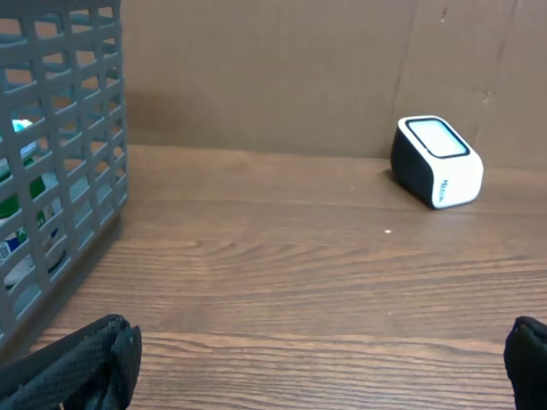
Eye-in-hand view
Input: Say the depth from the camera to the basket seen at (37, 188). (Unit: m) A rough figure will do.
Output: The basket seen at (37, 188) sits 0.25 metres from the camera.
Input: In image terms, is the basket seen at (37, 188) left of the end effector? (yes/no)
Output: yes
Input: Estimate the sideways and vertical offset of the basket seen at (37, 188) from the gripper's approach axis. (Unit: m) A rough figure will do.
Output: The in-plane displacement from the gripper axis to the basket seen at (37, 188) amounts to 0.19 metres left and 0.03 metres down.
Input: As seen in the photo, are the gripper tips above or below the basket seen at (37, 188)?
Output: In the photo, the gripper tips are below the basket seen at (37, 188).
